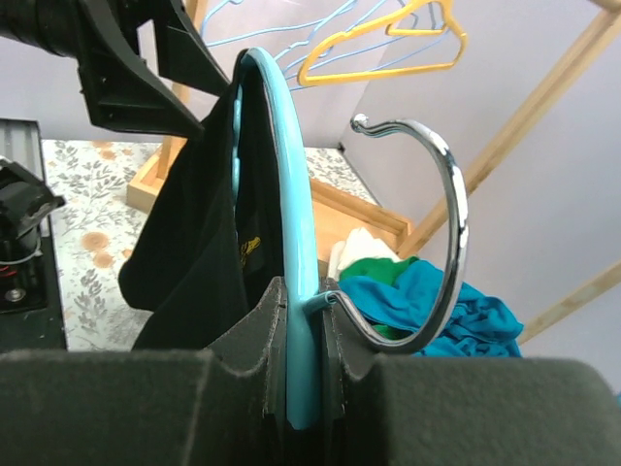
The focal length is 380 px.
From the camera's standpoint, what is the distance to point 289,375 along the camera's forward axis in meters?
0.11

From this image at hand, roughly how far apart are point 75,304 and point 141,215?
0.20m

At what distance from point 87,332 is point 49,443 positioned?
572 millimetres

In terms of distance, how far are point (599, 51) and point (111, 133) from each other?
85.3 centimetres

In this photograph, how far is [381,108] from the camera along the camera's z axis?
3.262 feet

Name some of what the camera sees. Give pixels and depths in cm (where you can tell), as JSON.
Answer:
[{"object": "blue bar", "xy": [290, 193], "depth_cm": 14.1}, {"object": "shirt", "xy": [195, 243]}]

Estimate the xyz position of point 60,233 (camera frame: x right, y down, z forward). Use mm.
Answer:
(-394, -6, 594)

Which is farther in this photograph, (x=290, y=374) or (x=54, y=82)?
(x=54, y=82)

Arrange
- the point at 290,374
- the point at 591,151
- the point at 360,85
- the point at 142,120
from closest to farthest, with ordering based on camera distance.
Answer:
the point at 290,374
the point at 142,120
the point at 591,151
the point at 360,85

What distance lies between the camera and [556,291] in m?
0.68

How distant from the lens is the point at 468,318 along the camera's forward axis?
537mm

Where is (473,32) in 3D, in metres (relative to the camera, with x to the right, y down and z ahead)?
(0.334, -0.419, 0.772)

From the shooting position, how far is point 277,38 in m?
0.81

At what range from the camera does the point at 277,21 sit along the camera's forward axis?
0.78 meters

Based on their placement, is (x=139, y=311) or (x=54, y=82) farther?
(x=54, y=82)

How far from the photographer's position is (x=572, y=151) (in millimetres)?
642

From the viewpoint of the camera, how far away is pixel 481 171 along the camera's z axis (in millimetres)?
641

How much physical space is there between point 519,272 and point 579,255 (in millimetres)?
110
